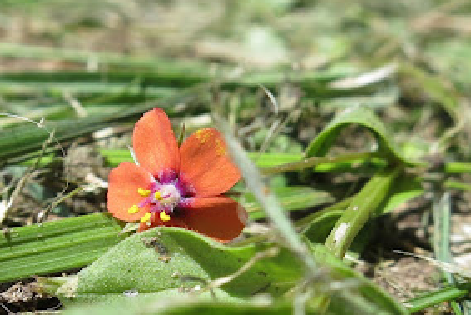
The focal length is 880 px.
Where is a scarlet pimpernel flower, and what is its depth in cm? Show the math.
Pixel: (177, 180)
Endpoints: (123, 162), (245, 214)
Size in pixels = √((245 - 123)² + (214 - 162)²) = 133 px
True size ≈ 1.0 cm
Distance = focal length · true size / size in pixels = 880 · 1.0 / 133 = 6.6 cm
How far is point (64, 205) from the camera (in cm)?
7.8
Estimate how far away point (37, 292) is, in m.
0.069
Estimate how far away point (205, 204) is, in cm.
6.8
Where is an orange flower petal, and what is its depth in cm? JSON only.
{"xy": [207, 164], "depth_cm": 6.8}
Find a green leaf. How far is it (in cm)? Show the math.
Pixel: (175, 274)
Endpoints: (59, 290), (295, 262)
Size in pixels = √((295 - 59)² + (290 - 262)²) = 238 px
True size ≈ 1.7 cm
Distance = focal length · true size / size in pixels = 880 · 1.7 / 238 = 6.3 cm
